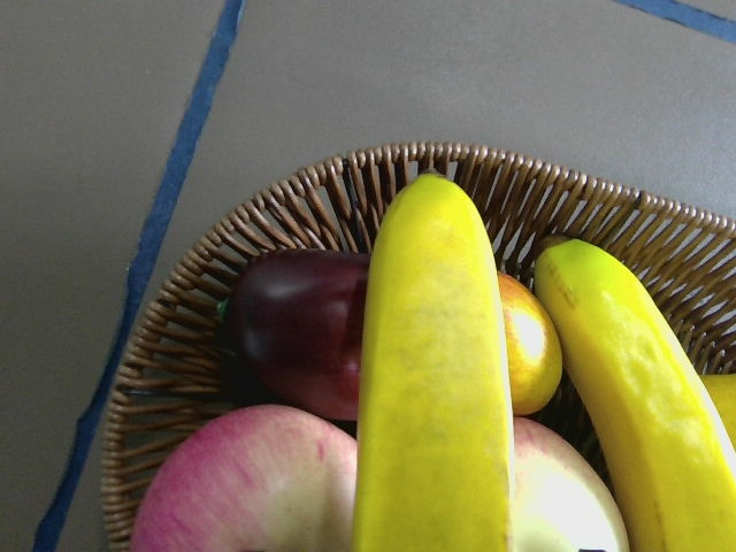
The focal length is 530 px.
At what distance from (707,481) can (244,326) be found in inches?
5.80

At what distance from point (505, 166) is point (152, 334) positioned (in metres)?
0.138

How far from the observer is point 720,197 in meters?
0.241

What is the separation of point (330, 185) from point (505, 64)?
4.30 inches

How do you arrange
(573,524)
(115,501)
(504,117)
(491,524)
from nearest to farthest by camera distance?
1. (491,524)
2. (573,524)
3. (115,501)
4. (504,117)

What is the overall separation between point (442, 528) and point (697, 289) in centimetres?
15.8

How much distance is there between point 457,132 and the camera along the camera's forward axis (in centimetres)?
23.7

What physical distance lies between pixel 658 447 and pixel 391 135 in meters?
0.157

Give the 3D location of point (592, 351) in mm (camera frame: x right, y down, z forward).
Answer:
(72, 25, 171)

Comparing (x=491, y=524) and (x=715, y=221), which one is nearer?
(x=491, y=524)

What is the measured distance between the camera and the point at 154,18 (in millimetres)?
234

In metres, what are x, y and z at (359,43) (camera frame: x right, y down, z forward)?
(-0.005, -0.103, 0.237)

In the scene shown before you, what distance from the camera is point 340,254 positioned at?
183 mm

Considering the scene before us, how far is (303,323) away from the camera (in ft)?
0.556

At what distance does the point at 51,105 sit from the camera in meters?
0.231

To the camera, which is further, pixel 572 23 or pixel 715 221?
pixel 572 23

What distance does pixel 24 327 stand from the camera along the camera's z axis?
227mm

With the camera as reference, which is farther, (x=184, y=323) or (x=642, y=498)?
(x=184, y=323)

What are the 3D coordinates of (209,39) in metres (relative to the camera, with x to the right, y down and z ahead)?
(-0.071, -0.104, 0.235)

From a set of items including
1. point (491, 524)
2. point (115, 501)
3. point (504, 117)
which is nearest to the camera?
point (491, 524)

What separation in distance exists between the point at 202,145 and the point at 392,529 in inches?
7.03

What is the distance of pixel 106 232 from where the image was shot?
0.755 ft

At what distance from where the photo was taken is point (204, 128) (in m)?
0.233
